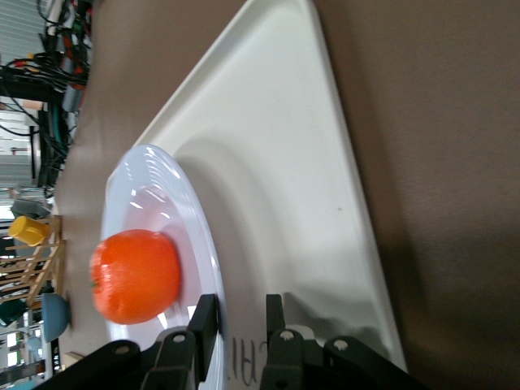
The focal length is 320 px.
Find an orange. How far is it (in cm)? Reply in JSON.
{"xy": [134, 264], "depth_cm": 22.3}
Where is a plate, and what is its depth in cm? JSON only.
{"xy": [150, 194], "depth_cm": 25.2}
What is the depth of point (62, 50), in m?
0.65
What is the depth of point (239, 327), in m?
0.20
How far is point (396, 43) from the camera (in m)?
0.12
